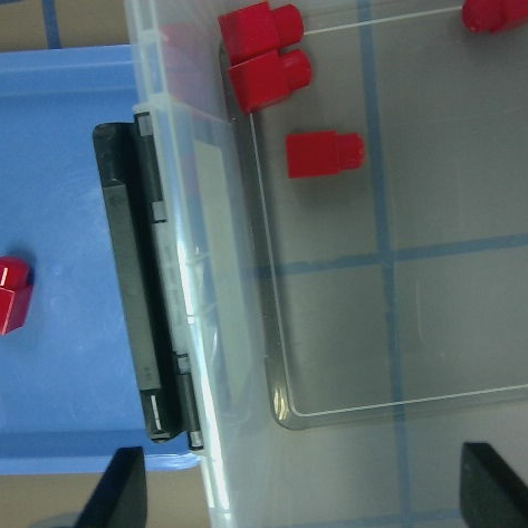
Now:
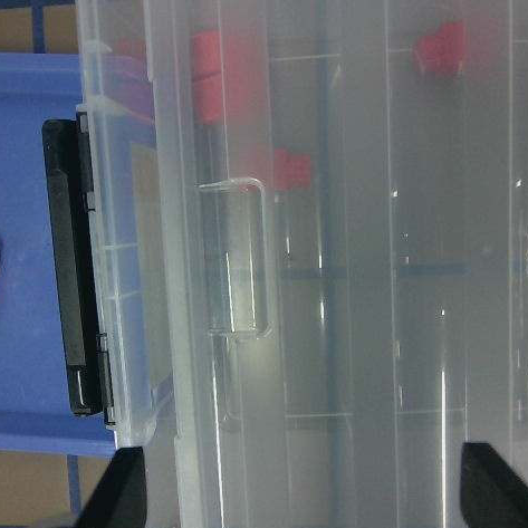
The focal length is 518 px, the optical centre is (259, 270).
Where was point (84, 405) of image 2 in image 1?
[161, 430]
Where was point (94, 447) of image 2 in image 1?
[155, 461]
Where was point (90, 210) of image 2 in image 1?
[159, 221]
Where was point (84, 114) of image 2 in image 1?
[144, 115]
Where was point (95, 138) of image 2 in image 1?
[161, 142]
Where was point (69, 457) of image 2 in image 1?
hidden
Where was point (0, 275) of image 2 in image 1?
[36, 292]
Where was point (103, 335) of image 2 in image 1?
[182, 356]
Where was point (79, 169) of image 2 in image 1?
[140, 176]
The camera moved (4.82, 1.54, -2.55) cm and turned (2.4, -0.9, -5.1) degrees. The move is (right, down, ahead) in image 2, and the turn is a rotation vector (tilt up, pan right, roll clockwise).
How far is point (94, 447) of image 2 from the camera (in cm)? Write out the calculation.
In image 1: (155, 461)
Lens distortion: small
Corrected for the turn = (155, 461) rotated by (-2.4, 0.9, 5.1) degrees = (144, 475)
Disparity in x = 144 - 94 = 50 px
Pixels from centre = 144 - 259 = -115 px
Depth = (focal length × move right - pixels from centre × move ahead) / disparity = (518 × 4.82 - (-115) × (-2.55)) / 50 = (2496.76 - 293.25) / 50 = 2203.51 / 50 = 44.1 cm
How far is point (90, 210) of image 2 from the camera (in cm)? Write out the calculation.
In image 1: (159, 221)
Lens distortion: small
Corrected for the turn = (159, 221) rotated by (-2.4, 0.9, 5.1) degrees = (171, 235)
Disparity in x = 171 - 90 = 81 px
Pixels from centre = 171 - 259 = -88 px
Depth = (focal length × move right - pixels from centre × move ahead) / disparity = (518 × 4.82 - (-88) × (-2.55)) / 81 = (2496.76 - 224.4) / 81 = 2272.36 / 81 = 28.1 cm
